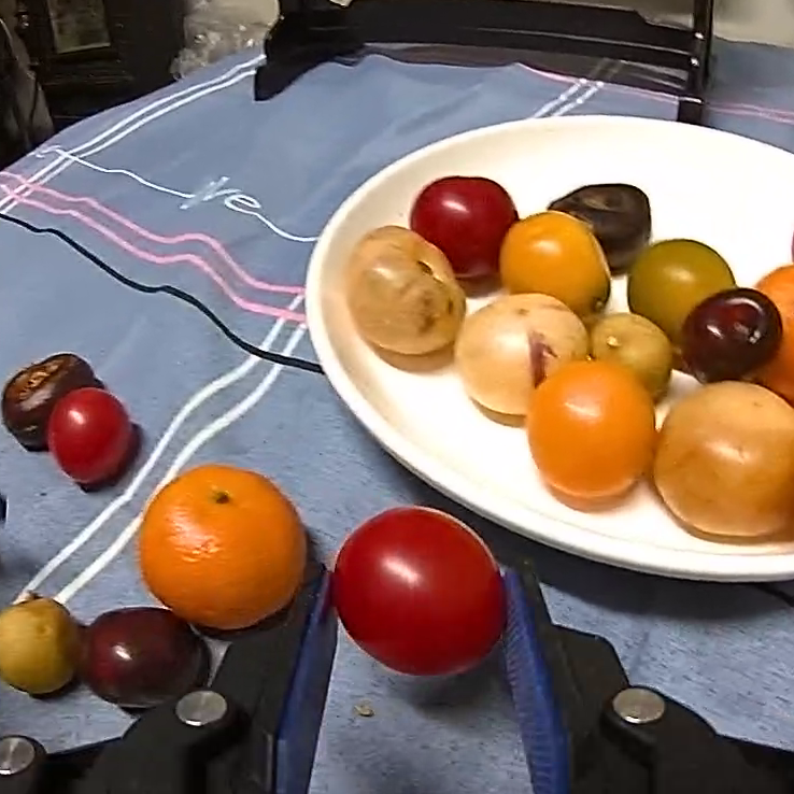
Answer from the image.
Width-wise, the red tomato located at [420, 590] comes in at 3cm.
Seen from the camera, the red tomato located at [420, 590] lies at a depth of 11cm.
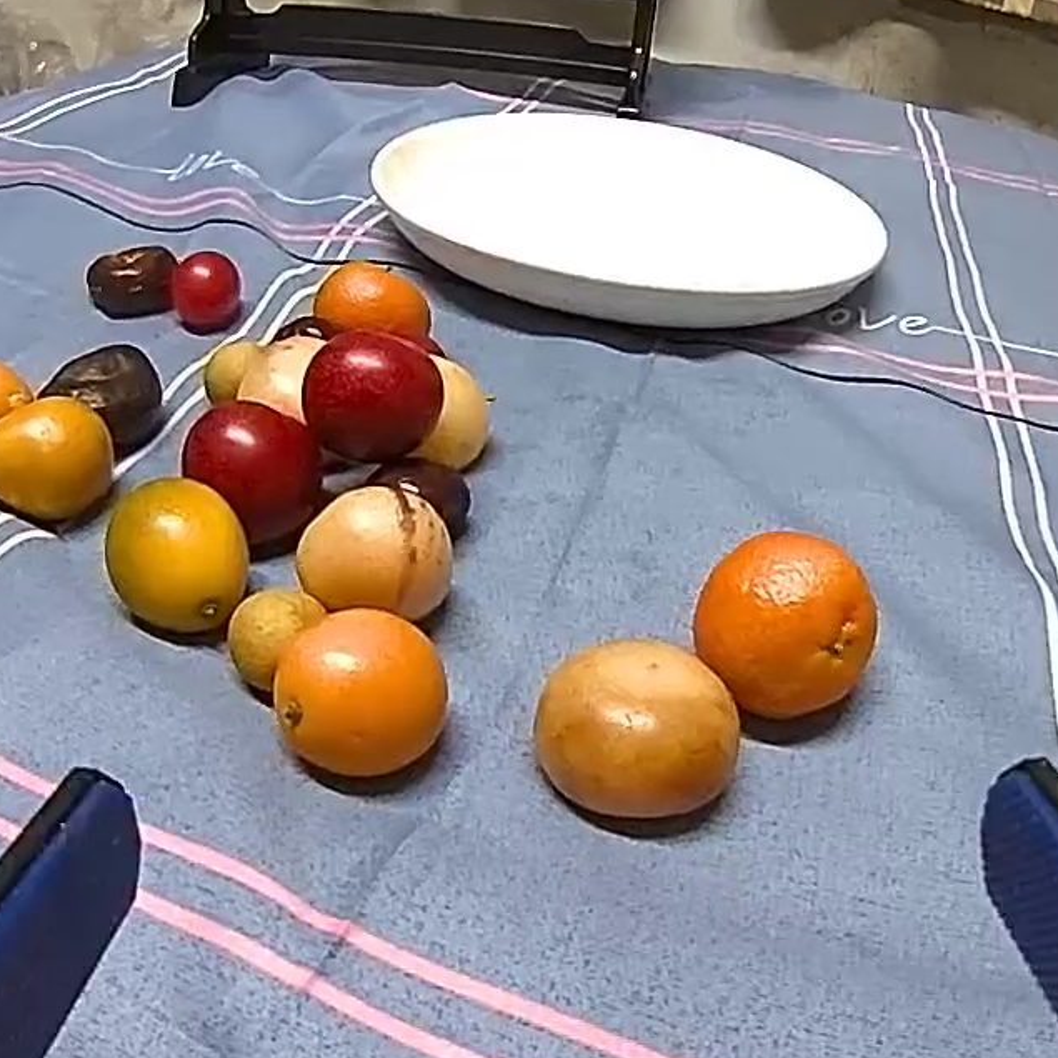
Width-wise, the tan fruit located at [635, 728] comes in at 5cm.
Seen from the camera, the orange located at [783, 623] lies at a depth of 23cm.
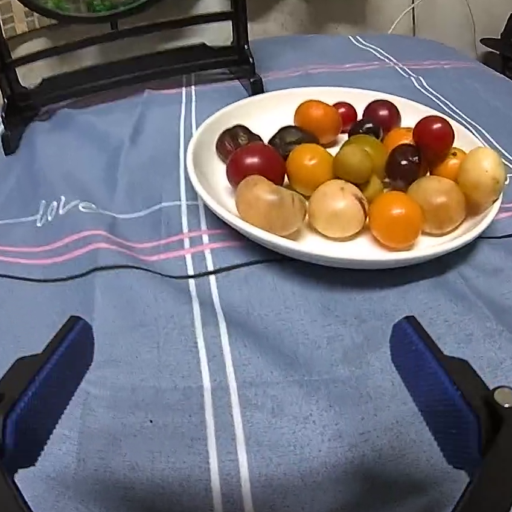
Width-wise, the fruit located at [361, 167] comes in at 3cm.
Seen from the camera, the table located at [119, 299] lies at a depth of 22cm.
